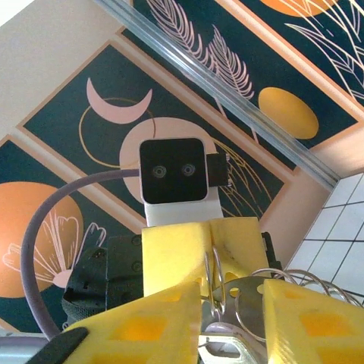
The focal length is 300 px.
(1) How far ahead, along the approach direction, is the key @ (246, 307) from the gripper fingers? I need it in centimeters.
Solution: 1.2
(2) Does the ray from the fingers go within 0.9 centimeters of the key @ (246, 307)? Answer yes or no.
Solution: No.
